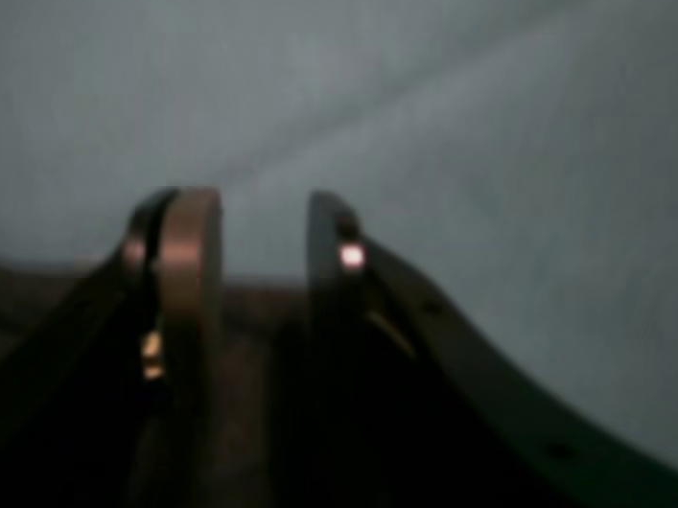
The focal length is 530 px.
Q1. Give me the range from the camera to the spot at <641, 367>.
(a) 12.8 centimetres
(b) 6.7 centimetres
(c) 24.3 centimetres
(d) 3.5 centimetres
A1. (a) 12.8 centimetres

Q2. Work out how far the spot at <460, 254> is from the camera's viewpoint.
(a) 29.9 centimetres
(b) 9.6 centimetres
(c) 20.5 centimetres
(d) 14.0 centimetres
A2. (d) 14.0 centimetres

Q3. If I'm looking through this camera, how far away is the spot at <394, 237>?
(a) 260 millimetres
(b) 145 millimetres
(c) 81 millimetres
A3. (b) 145 millimetres

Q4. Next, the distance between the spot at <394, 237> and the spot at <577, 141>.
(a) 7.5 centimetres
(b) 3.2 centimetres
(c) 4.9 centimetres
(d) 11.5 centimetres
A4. (c) 4.9 centimetres

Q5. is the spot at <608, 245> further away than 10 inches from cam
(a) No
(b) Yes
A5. (a) No

